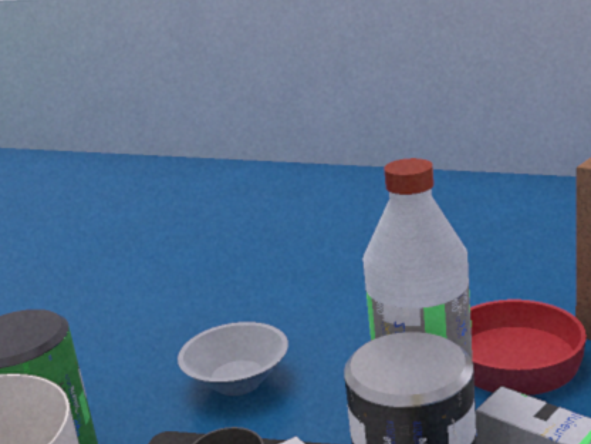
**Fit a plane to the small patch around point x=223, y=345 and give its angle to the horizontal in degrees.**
about 50°

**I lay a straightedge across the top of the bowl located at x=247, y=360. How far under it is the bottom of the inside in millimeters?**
about 23mm

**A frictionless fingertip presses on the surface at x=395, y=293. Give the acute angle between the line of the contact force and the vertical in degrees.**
about 90°

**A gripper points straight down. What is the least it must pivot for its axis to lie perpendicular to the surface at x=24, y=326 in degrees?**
about 0°

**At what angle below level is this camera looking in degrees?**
about 22°

